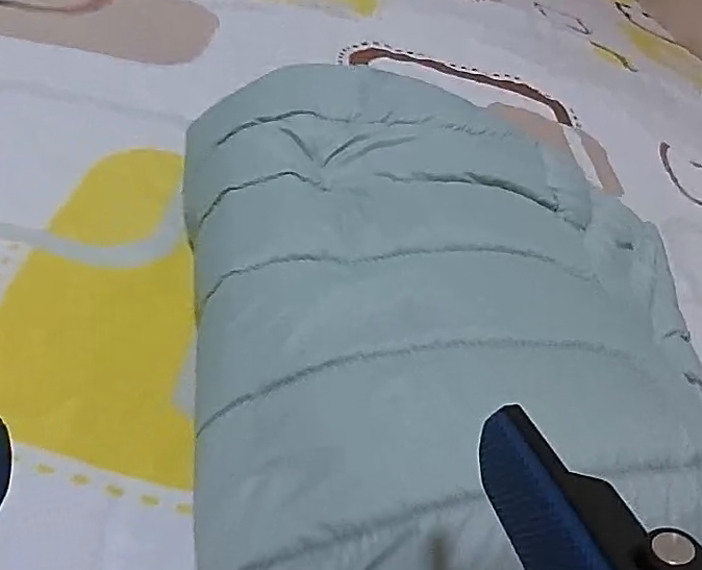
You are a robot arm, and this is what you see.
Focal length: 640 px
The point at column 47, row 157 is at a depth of 12.8 in.
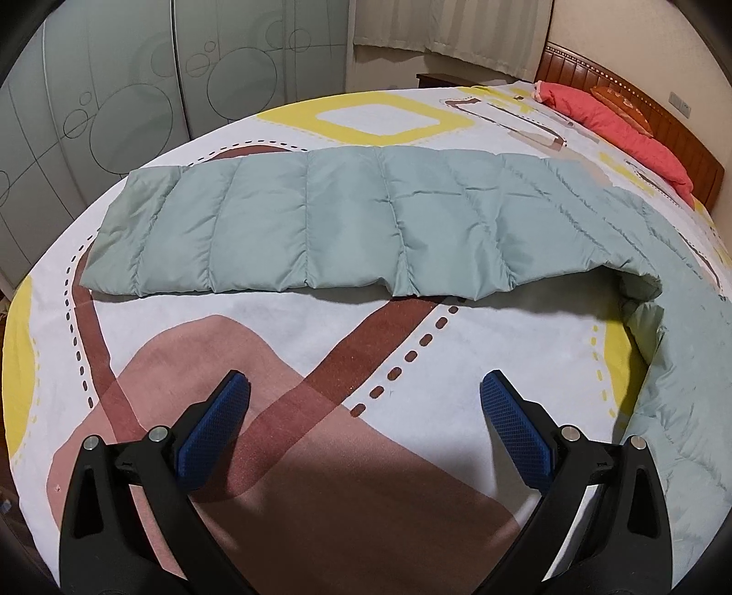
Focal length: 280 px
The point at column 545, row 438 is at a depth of 2.4 in.
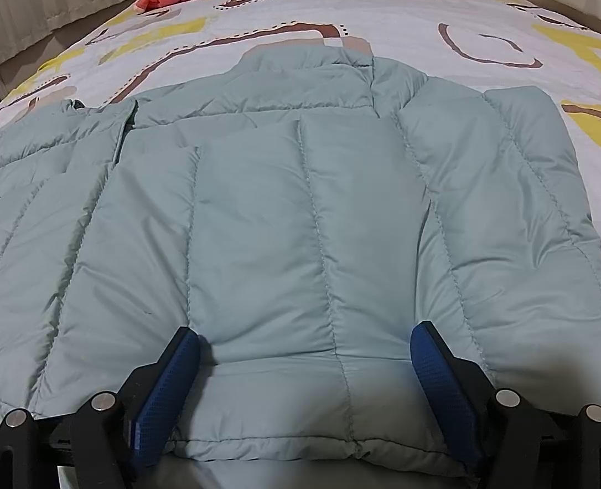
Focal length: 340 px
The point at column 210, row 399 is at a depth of 3.6 in.
